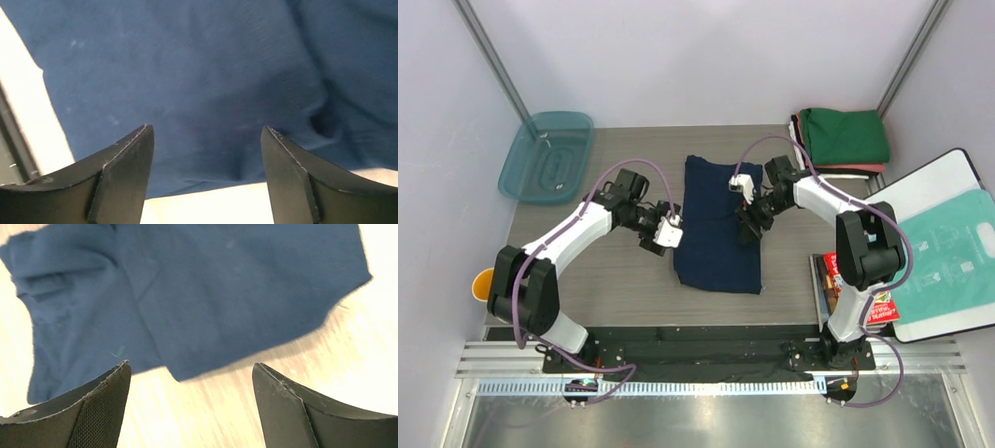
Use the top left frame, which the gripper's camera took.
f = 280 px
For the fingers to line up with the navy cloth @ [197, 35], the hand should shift 6mm to the left.
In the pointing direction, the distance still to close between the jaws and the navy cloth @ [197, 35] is 61mm.
